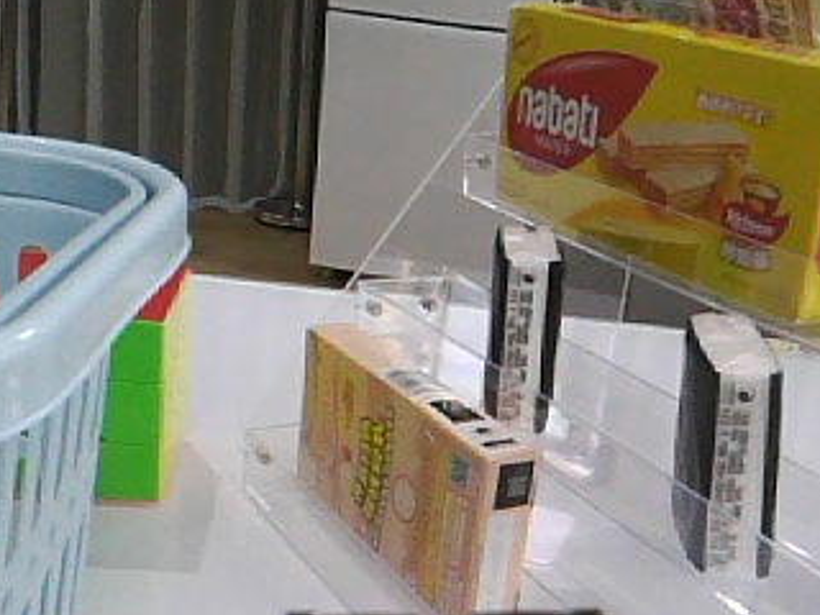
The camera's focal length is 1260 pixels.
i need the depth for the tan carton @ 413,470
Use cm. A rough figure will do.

50 cm.

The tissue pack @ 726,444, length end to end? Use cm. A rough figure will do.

8 cm.

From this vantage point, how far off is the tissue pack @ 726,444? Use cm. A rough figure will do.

40 cm.

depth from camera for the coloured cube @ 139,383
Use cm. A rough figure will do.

56 cm.

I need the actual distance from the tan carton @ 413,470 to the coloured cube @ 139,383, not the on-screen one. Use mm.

138 mm.

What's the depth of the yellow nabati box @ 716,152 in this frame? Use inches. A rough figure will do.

18 in.

